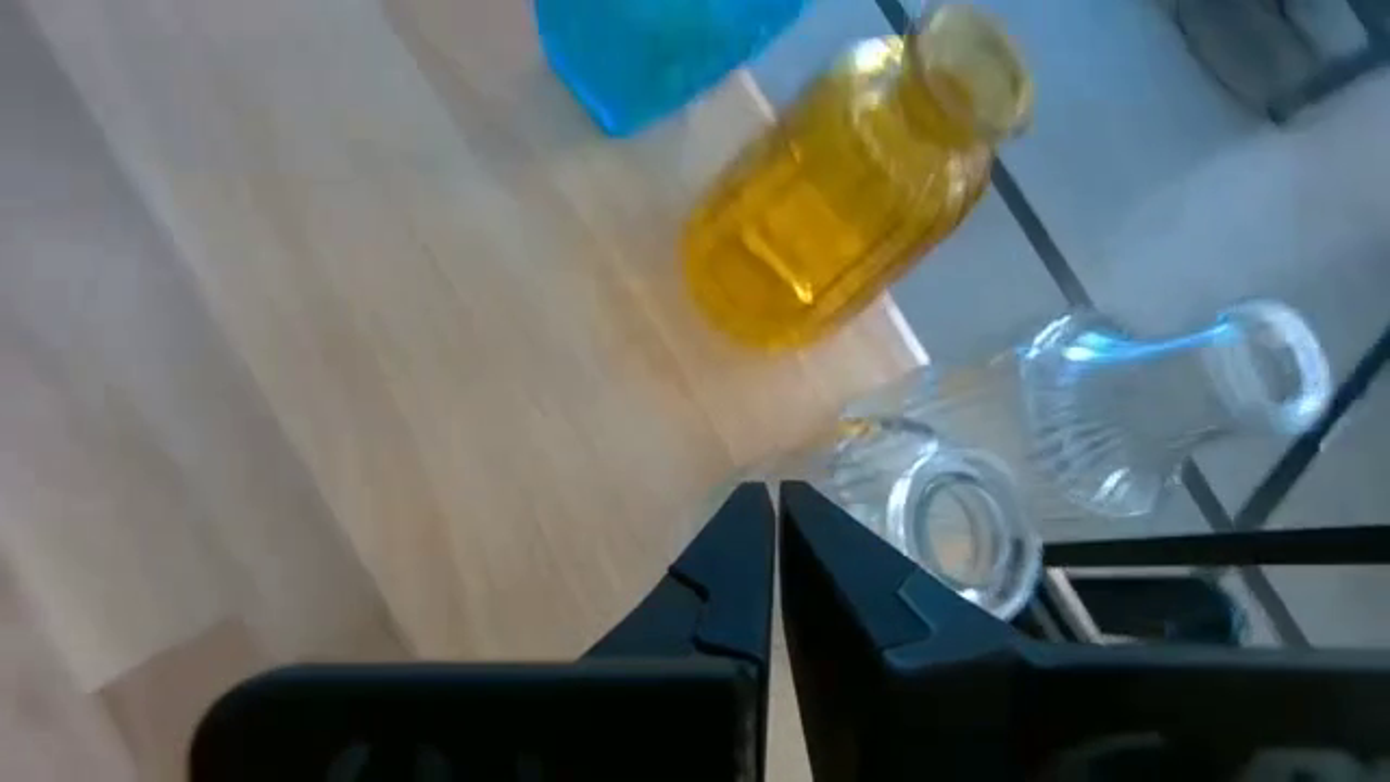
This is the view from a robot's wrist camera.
### Check this for me: is the yellow vase at (852, 187) narrower than 70 mm? Return a boolean.
true

### Horizontal direction for moving the yellow vase at (852, 187) to the blue vase at (639, 53)? (left/right)
left

### To get to the yellow vase at (852, 187), does the blue vase at (639, 53) need to travel up or down in the frame?
down

